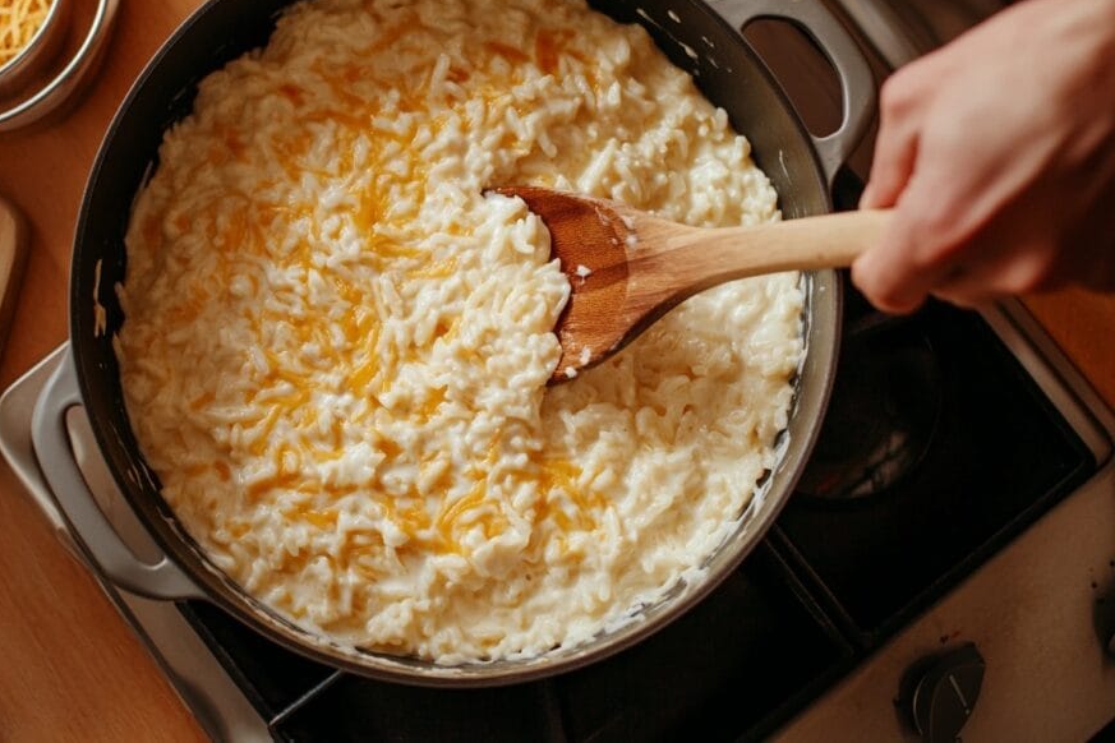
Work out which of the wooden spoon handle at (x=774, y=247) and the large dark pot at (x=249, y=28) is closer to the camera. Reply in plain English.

The wooden spoon handle, it seems.

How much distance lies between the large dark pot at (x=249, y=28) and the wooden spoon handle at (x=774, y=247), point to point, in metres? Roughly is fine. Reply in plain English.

0.25 m

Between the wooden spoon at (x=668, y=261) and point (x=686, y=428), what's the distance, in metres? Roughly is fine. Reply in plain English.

I'd say 0.08 m.

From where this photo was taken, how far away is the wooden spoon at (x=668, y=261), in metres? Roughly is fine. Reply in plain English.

Maybe 0.57 m.

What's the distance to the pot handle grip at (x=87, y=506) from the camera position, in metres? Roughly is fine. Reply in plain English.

Roughly 0.55 m from the viewpoint.

